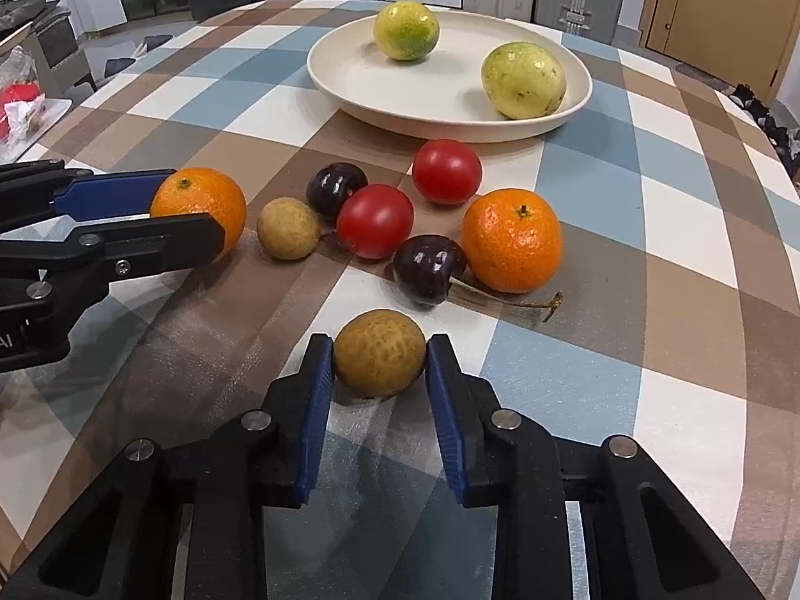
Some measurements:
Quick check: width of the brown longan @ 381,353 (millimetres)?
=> Around 28 mm
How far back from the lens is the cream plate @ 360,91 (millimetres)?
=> Around 254 mm
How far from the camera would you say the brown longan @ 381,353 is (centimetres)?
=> Around 10.8 cm
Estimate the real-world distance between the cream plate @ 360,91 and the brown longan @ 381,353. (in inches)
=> Around 7.9 in
